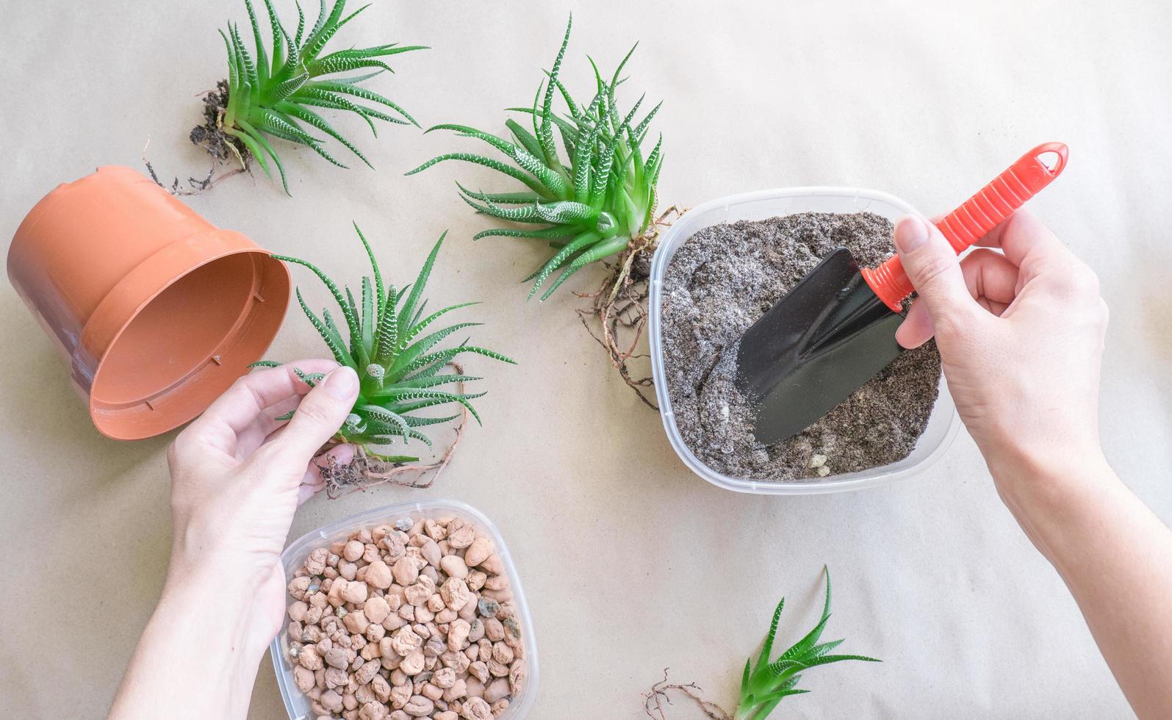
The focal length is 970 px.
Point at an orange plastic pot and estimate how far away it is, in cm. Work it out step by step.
Location: (144, 298)
Edges: (37, 204), (236, 378)
Apparent span = √((236 − 37)² + (378 − 204)²) = 264 px
Physical span ≈ 14.0 cm
Depth = focal length × physical span / apparent span = 970 × 14.0 / 264 = 51.4 cm
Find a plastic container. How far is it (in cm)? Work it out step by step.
Location: (763, 211)
Edges: (732, 195), (854, 488)
Apparent span = √((854 − 732)² + (488 − 195)²) = 317 px
Physical span ≈ 18.6 cm
Depth = focal length × physical span / apparent span = 970 × 18.6 / 317 = 56.9 cm
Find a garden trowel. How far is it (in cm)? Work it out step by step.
Location: (858, 312)
Edges: (750, 401), (1059, 143)
Apparent span = √((1059 − 750)² + (401 − 143)²) = 403 px
Physical span ≈ 21.8 cm
Depth = focal length × physical span / apparent span = 970 × 21.8 / 403 = 52.5 cm
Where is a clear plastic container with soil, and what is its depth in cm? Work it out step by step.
Location: (732, 298)
Edges: (707, 204), (854, 488)
Apparent span = √((854 − 707)² + (488 − 204)²) = 320 px
Physical span ≈ 18.4 cm
Depth = focal length × physical span / apparent span = 970 × 18.4 / 320 = 55.8 cm
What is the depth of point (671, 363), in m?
0.562
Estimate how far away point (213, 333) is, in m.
0.570
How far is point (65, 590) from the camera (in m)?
0.573
